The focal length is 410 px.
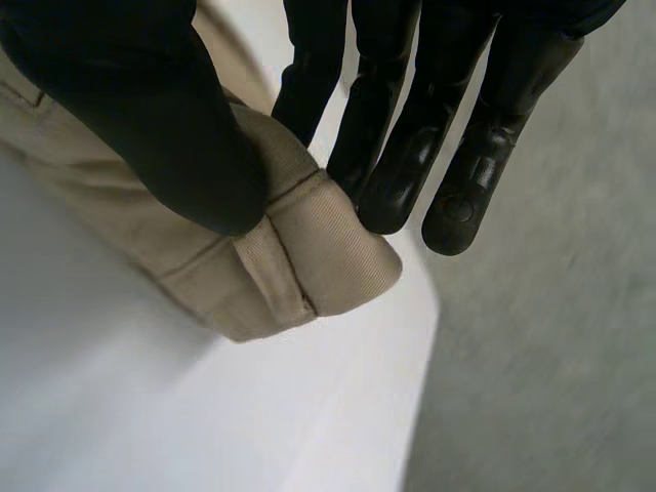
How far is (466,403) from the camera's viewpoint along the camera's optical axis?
2.401 ft

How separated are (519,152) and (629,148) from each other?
0.13m

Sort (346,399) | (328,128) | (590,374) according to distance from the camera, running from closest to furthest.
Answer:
(346,399) → (328,128) → (590,374)

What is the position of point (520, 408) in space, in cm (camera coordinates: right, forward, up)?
(34.0, 69.6, -28.8)

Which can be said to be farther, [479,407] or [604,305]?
[479,407]

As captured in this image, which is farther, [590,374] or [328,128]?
[590,374]

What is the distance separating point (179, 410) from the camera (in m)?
0.19

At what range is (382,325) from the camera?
454 millimetres

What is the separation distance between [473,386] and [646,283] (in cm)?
31.4

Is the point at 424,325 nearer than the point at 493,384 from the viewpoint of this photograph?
Yes

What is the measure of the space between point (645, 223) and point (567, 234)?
0.09m

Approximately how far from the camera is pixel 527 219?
0.59m

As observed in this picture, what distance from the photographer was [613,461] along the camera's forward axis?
2.185 feet

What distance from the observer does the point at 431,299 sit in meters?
0.65

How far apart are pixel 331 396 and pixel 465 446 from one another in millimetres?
587

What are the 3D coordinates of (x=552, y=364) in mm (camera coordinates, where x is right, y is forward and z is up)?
(371, 650, -198)

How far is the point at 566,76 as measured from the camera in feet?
1.70

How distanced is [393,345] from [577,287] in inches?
13.07

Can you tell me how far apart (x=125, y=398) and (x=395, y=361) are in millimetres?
333

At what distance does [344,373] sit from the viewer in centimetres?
34.2

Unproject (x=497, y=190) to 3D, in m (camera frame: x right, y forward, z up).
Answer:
(0.255, 0.593, 0.077)

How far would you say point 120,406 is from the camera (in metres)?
0.17

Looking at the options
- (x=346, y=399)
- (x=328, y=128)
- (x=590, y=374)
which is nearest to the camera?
(x=346, y=399)
